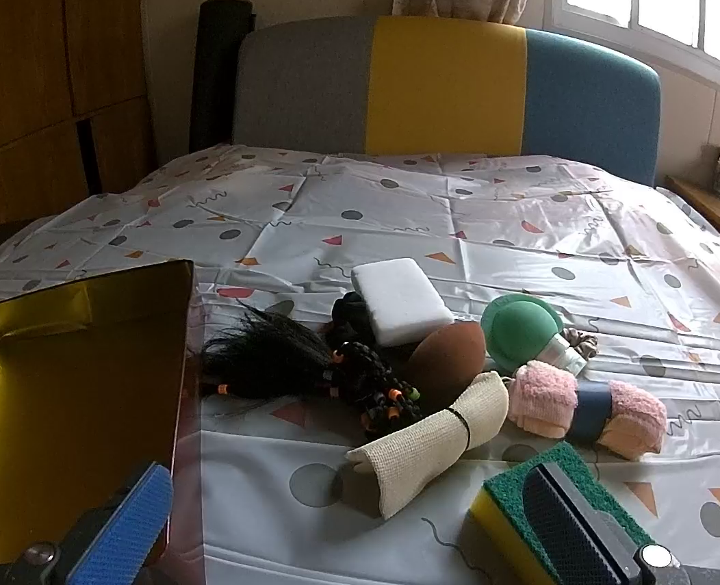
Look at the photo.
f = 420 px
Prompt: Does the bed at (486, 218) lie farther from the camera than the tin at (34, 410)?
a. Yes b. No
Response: a.

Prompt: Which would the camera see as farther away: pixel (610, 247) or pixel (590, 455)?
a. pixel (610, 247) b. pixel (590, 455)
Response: a.

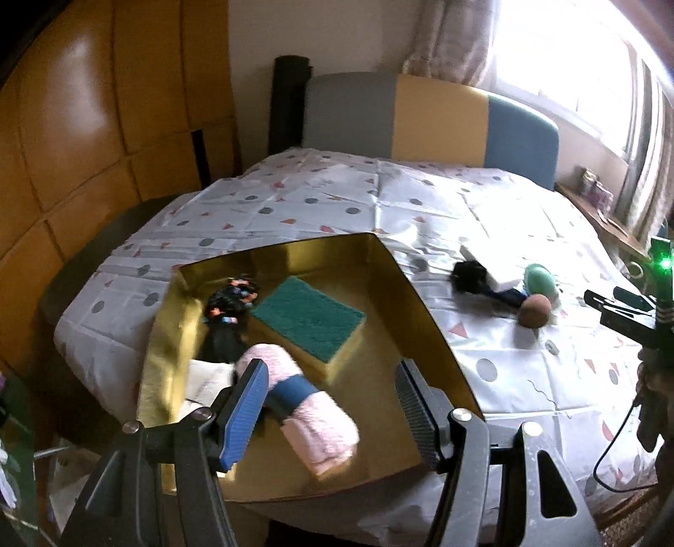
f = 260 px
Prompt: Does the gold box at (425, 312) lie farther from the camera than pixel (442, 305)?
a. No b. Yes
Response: a.

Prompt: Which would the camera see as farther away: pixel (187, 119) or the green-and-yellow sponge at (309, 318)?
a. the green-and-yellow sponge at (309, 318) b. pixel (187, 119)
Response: b.

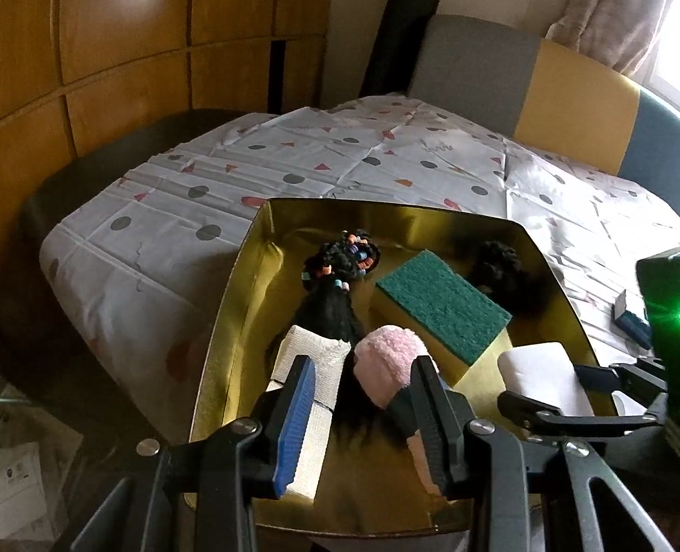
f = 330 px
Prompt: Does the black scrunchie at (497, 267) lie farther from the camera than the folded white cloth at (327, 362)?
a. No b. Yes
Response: b.

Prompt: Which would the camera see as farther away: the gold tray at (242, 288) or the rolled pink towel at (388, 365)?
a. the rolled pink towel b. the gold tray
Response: b.

